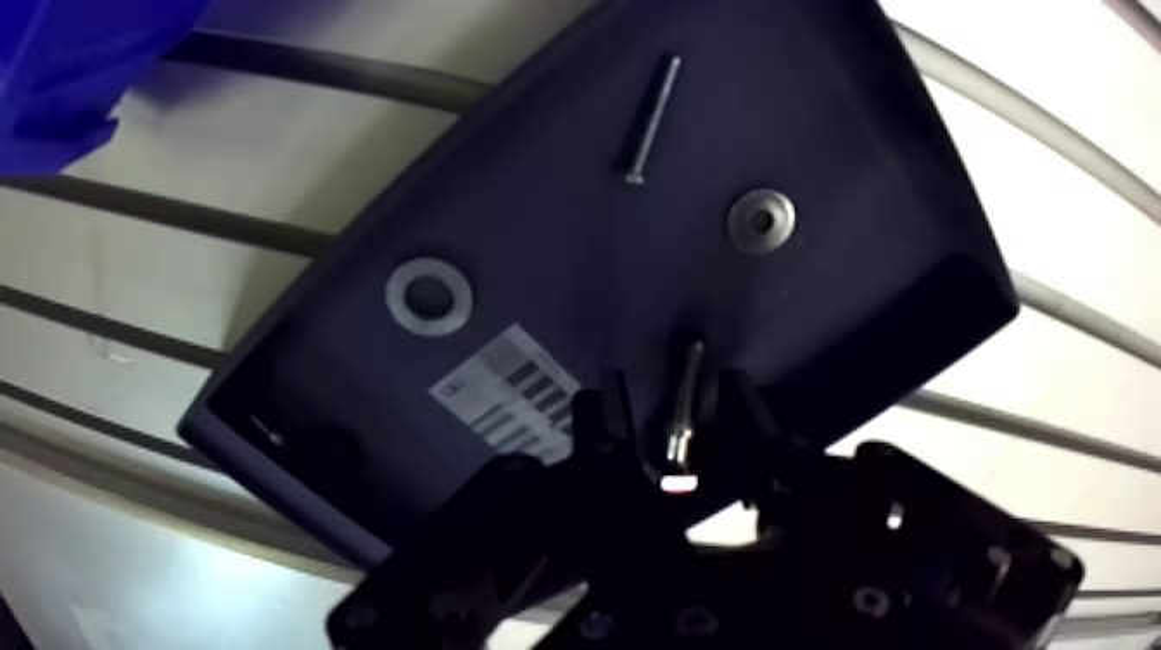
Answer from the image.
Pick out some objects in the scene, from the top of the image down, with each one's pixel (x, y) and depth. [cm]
- blue plastic bin: [64, 64]; 9.0 cm
- metal bolt: [634, 175]; 15.2 cm
- black plastic tray: [778, 182]; 15.7 cm
- metal flanged nut: [762, 220]; 16.3 cm
- metal flanged nut: [427, 296]; 17.5 cm
- metal bolt: [681, 427]; 18.6 cm

